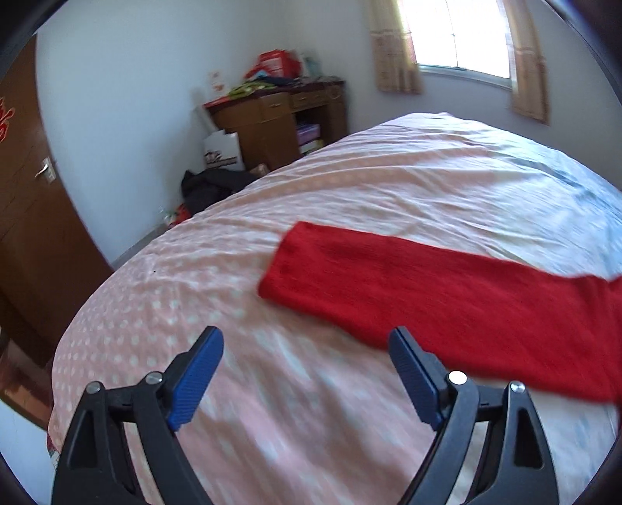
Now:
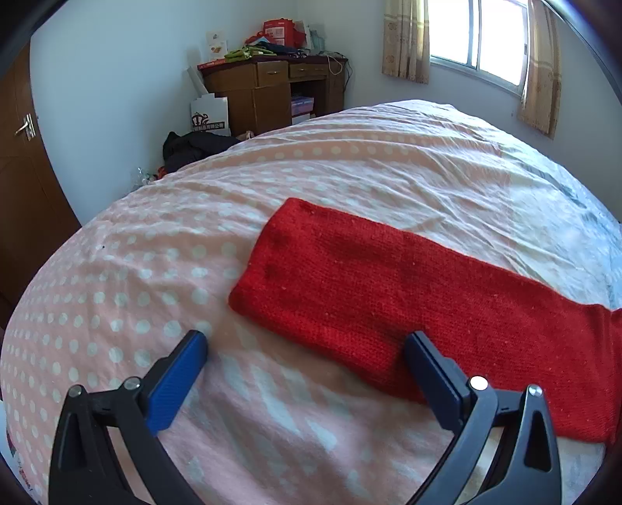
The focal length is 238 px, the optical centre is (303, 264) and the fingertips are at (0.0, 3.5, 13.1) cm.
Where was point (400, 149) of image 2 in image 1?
[386, 171]
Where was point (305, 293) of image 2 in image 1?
[309, 282]
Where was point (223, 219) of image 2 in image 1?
[250, 243]
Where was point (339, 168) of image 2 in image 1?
[336, 194]
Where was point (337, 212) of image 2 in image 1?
[333, 228]
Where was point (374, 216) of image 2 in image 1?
[362, 228]
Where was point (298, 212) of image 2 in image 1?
[304, 230]
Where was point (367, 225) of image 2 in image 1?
[356, 234]
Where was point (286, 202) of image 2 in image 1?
[295, 225]
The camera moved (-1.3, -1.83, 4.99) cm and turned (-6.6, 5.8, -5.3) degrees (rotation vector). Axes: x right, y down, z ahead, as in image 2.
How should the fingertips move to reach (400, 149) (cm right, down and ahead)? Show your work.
Same point in image 1: (386, 171)
Lens distortion: too large to triangulate
Depth by eye ≈ 22.7 cm
Right of the camera ≈ 10.8 cm
Down from the camera ≈ -12.9 cm
Offset = (right, down, depth) − fingertips = (10.8, -12.9, 22.7) − (0.0, 3.5, 13.1) = (10.8, -16.4, 9.6) cm
Between the fingers? no
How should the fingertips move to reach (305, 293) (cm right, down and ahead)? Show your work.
Same point in image 1: (309, 282)
Lens distortion: small
Without the rotation = (309, 282) rotated by (6.6, -5.8, 5.3) degrees = (284, 254)
Disparity in y = 254 − 293 = -39 px
Pixels from centre = 254 − 264 = -10 px
Depth = (focal length × move down − pixels from centre × move ahead) ÷ disparity = (238 × (-1.83) − (-10) × 4.99) ÷ (-39) = (-435.54 − (-49.9)) ÷ (-39) = -385.64 ÷ (-39) = 9.9 cm
Right of the camera = (x − centre x) × depth ÷ focal length = (305 − 303) × 9.9 ÷ 238 = 0.1 cm
Down from the camera = (y − centre y) × depth ÷ focal length = (293 − 264) × 9.9 ÷ 238 = 1.2 cm
Offset = (right, down, depth) − fingertips = (0.1, 1.2, 9.9) − (0.0, 3.5, 13.1) = (0.1, -2.3, -3.2) cm
Between the fingers? no
